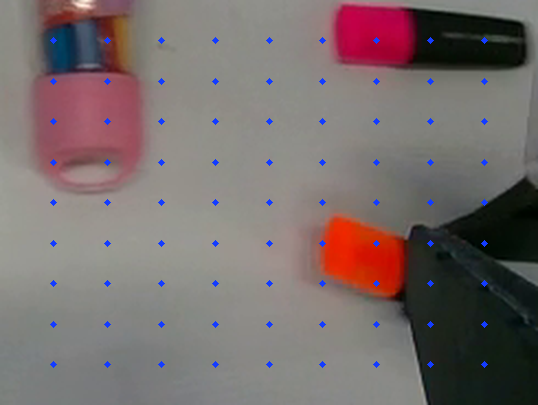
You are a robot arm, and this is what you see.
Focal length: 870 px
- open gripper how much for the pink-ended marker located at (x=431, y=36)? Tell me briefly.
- Best guess: 1.1 inches.
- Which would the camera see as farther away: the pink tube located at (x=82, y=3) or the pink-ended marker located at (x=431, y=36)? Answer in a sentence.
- The farther one is the pink-ended marker.
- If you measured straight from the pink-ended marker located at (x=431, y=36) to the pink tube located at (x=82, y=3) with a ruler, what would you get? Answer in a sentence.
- I get 6.6 inches.
